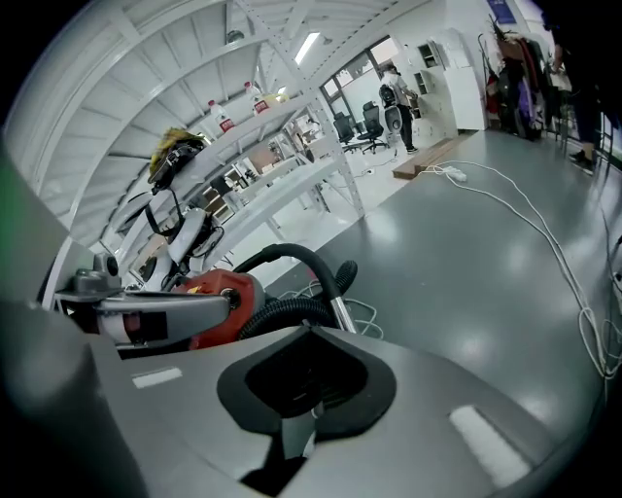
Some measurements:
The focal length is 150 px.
Seen from the camera, which is farther off, the spot at pixel (335, 219) or the wand at pixel (343, 314)?
Probably the spot at pixel (335, 219).

Depth of the spot at pixel (436, 250) from the viewer (centimeters)?
Approximately 49.0 centimetres.

From where this photo was taken, how far away is the spot at pixel (252, 323) (centimeters)?
Its depth is about 21.8 centimetres.

Estimate depth: the spot at pixel (251, 181). (in centimeters)
It's about 116.3 centimetres away.

Compute the norm of the vector from the wand at pixel (343, 314) to the spot at pixel (251, 181). (in centimeters)
131.3 centimetres or so.

Tell me the distance from the viewpoint to the spot at pixel (207, 249). (in centimeters)
The spot at pixel (207, 249) sits about 66.2 centimetres away.

Less than 40 centimetres between the lens and the spot at pixel (214, 168)? (Y/N)
N

Estimate the camera's range to the spot at pixel (446, 277). (in centimeters)
That's 40.7 centimetres.

